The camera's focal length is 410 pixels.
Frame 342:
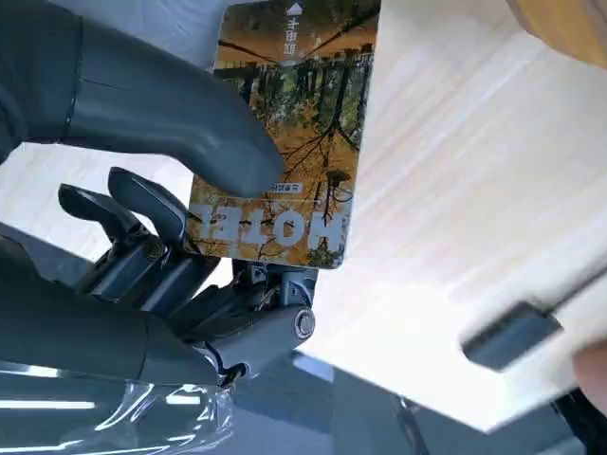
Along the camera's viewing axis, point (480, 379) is 407 millimeters out.
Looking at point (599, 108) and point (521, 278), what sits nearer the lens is point (599, 108).
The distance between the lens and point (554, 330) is 350 millimeters.
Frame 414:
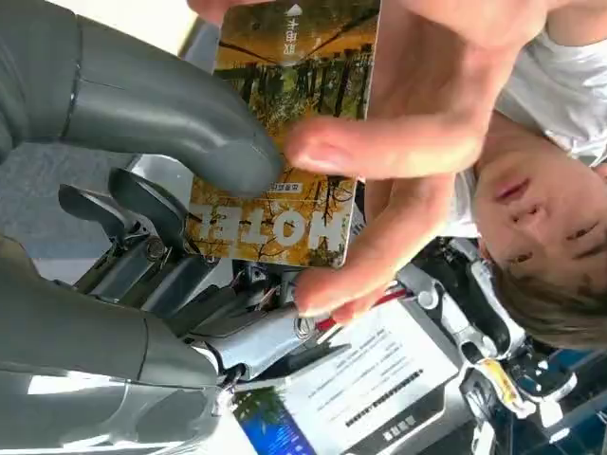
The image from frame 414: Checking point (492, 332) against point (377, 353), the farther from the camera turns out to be point (377, 353).
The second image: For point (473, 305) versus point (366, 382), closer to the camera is point (473, 305).
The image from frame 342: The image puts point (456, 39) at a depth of 199 millimeters.
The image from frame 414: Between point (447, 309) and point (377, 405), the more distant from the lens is point (377, 405).
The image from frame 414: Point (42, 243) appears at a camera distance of 1596 millimeters.
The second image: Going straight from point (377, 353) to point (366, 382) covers 487 millimeters.
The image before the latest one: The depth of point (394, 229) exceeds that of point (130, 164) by 69 millimeters.
